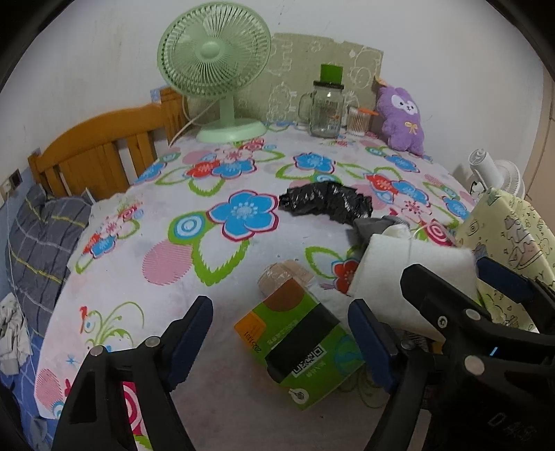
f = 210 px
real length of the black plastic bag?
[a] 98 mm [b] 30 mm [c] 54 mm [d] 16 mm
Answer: a
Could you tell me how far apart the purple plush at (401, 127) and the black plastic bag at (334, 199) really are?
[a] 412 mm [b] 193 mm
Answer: a
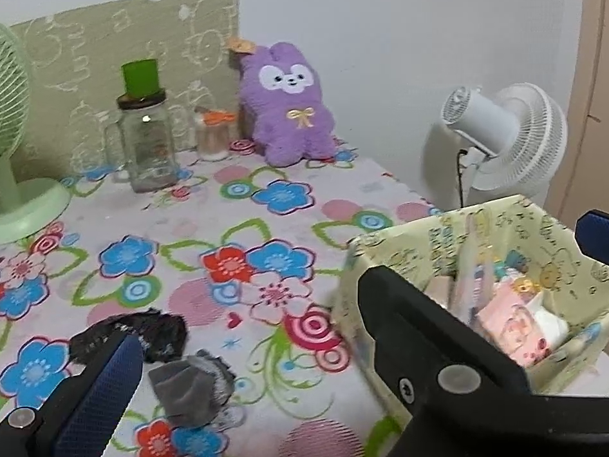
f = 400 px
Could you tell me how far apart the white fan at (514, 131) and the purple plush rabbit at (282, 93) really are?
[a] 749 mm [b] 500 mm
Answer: b
